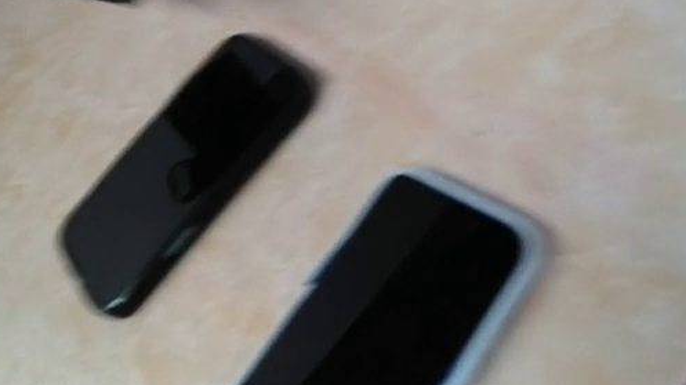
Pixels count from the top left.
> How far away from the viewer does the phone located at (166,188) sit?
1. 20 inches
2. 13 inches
2.
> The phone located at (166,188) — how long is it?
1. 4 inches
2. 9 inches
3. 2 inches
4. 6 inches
4.
